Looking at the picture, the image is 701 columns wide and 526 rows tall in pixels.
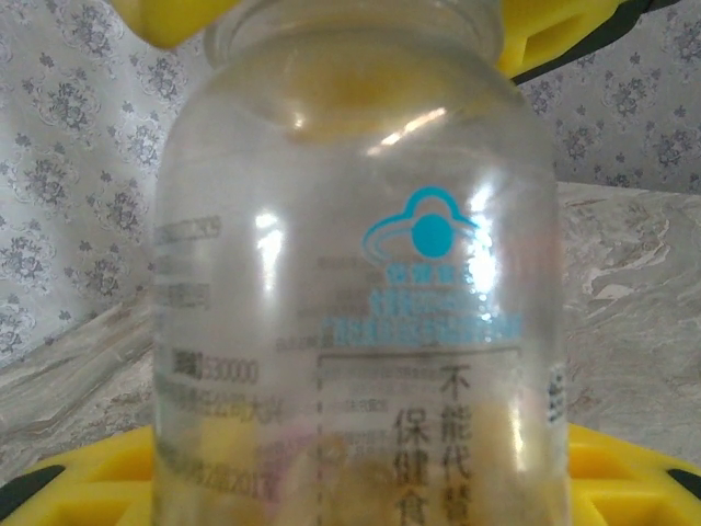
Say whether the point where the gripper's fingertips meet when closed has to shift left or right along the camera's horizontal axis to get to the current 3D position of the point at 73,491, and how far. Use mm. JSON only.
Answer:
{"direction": "left", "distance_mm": 40}

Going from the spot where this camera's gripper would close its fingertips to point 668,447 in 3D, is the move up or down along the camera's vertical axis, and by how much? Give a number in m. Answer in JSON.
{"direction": "down", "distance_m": 0.081}

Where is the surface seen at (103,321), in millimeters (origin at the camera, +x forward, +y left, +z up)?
(513, 304, -70)

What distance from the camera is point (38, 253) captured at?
0.479m

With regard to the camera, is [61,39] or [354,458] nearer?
[354,458]

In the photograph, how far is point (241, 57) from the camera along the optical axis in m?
0.061

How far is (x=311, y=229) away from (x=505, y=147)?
1.11 inches

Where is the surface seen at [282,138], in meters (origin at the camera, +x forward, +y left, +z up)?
(0.054, 0.009, 0.016)

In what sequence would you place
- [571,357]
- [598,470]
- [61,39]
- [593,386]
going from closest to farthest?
[598,470] → [593,386] → [571,357] → [61,39]

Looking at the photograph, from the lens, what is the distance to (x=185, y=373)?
0.053 meters

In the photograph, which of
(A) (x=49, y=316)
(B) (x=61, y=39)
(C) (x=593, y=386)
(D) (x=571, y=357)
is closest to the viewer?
(C) (x=593, y=386)

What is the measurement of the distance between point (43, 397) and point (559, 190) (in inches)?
25.55

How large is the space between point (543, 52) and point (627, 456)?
7.1cm

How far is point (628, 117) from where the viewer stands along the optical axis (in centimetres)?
56.2

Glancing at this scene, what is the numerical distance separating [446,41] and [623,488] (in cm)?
6.8

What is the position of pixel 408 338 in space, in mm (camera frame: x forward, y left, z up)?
(49, -6, -9)

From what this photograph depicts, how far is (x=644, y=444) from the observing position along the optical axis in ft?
0.896

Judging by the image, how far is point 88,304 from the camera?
20.80 inches

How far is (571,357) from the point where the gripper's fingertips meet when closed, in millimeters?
305

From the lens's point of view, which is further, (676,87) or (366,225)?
(676,87)

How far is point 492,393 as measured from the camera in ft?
0.166

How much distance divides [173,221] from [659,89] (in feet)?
2.133

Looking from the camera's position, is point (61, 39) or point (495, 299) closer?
point (495, 299)

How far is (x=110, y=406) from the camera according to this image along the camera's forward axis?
0.391m

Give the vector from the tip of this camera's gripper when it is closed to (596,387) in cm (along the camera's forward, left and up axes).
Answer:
(22.2, -17.6, -5.6)

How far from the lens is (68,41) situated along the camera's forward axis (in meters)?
0.456

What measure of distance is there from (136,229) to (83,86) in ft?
0.572
